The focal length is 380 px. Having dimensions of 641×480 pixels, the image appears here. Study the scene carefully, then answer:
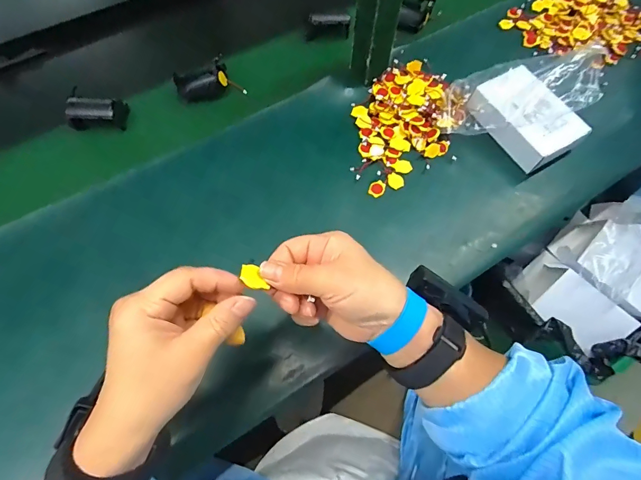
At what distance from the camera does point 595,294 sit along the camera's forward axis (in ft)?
1.917

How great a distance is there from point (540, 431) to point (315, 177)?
357mm

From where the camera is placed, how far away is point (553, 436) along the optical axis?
26.9cm

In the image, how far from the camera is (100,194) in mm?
466

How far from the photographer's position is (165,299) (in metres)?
0.246

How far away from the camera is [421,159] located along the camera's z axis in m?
0.520

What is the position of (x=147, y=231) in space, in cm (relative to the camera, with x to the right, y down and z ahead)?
(-21.4, -1.1, 46.6)

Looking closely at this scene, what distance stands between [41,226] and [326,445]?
17.35 inches

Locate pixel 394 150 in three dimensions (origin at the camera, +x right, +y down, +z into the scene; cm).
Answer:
(10.3, -12.4, 52.1)

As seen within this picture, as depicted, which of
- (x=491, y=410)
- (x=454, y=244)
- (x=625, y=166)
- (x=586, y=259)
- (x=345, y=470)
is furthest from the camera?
(x=586, y=259)

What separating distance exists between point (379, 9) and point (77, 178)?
1.531 ft

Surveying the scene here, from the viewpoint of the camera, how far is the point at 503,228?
1.560 feet

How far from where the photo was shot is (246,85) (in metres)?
0.574

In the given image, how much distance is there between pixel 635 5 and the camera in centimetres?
67.5

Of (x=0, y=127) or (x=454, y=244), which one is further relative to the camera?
(x=0, y=127)

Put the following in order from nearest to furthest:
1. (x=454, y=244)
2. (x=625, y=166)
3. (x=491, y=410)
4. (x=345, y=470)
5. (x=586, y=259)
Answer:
(x=491, y=410)
(x=345, y=470)
(x=454, y=244)
(x=625, y=166)
(x=586, y=259)

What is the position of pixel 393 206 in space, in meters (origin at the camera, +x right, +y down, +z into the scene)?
(0.095, -0.044, 0.494)

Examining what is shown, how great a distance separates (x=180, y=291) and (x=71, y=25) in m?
0.606

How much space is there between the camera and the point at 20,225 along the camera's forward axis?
459 mm

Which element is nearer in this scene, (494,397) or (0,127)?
(494,397)

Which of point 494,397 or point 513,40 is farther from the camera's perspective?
point 513,40

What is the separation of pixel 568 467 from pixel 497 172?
373 millimetres

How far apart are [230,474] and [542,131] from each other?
610 mm
